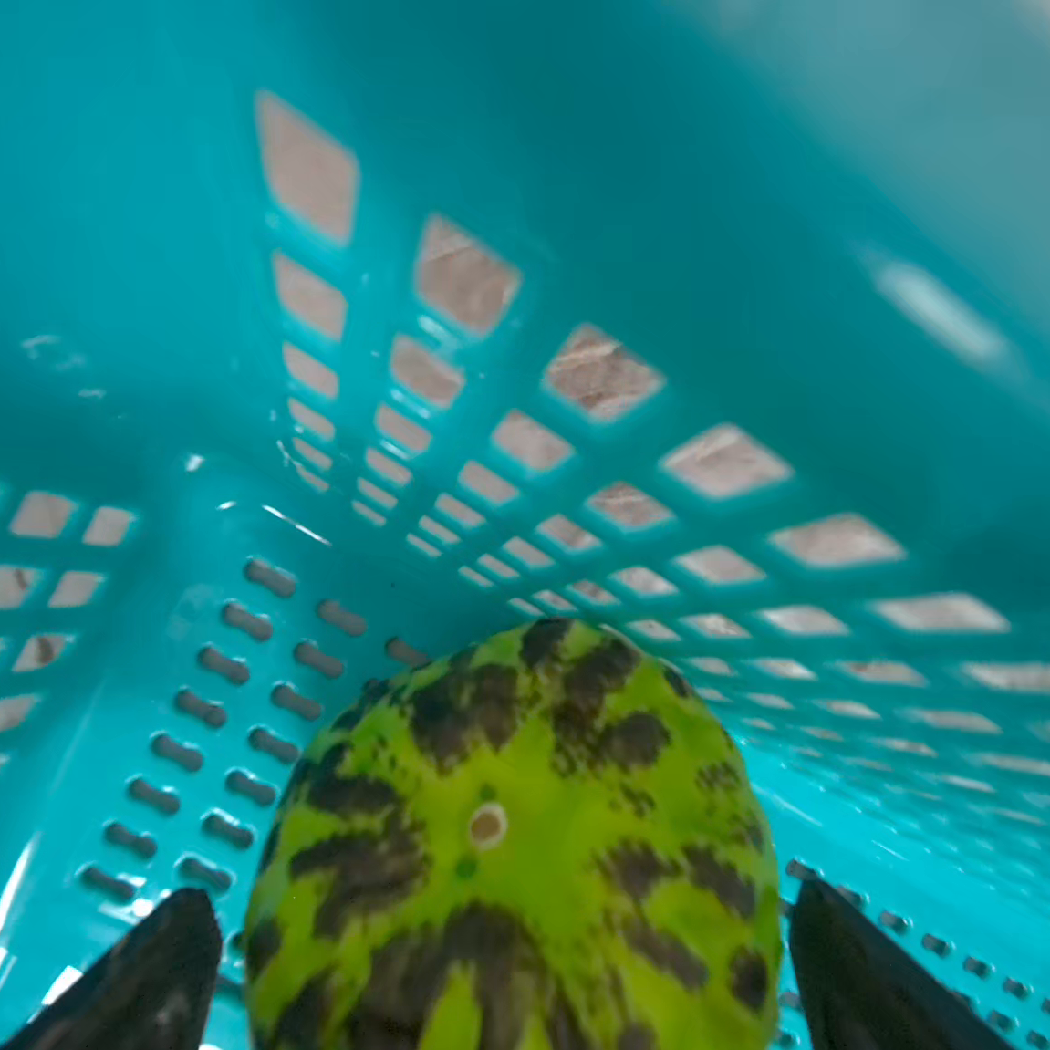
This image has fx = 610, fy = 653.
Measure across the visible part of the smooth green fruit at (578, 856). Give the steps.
Real size ≈ 7.1 cm
Opposite edges: (265, 856), (773, 856)
Size in pixels = 773 - 265 = 508 px
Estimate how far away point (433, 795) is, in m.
0.082
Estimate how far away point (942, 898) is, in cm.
15.4
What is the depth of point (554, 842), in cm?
7.6
